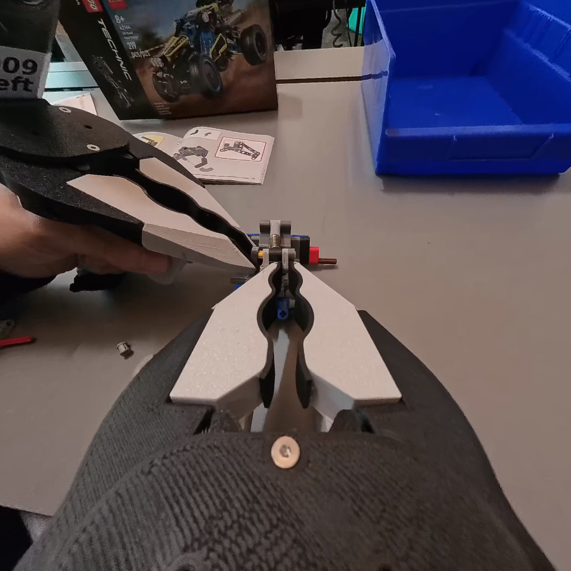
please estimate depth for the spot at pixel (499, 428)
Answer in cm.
about 13.8 cm
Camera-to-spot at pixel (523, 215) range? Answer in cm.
about 22.2 cm
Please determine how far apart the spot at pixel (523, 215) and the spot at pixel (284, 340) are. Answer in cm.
about 25.0 cm
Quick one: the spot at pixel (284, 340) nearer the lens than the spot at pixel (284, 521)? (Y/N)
N
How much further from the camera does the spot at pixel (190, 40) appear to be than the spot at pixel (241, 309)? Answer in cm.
about 20.9 cm
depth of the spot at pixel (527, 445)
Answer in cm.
about 13.3 cm
